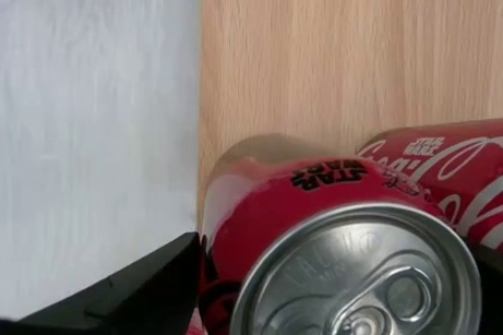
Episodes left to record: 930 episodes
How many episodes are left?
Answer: There are 930 episodes left to record.
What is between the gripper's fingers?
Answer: A red soda can
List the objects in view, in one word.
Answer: Cans
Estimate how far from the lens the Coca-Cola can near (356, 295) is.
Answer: Roughly 3.0 in
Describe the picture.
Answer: Two red soda cans with Star Wars logos lie on a light wood-grain surface beside a pale grey area, with black gripper fingers around the nearer can.
